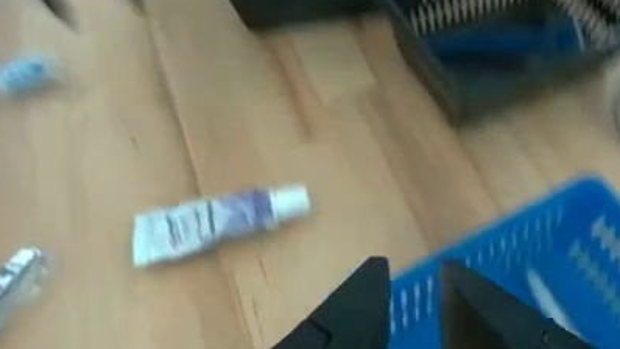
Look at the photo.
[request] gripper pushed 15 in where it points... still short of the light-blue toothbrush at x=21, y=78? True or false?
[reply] false
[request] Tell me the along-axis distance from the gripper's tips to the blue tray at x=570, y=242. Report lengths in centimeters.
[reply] 14.7 cm
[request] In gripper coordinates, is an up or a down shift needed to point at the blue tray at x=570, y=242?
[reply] down
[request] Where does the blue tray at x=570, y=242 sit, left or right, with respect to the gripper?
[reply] right
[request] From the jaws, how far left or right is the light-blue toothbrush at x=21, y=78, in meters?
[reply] 0.255 m left
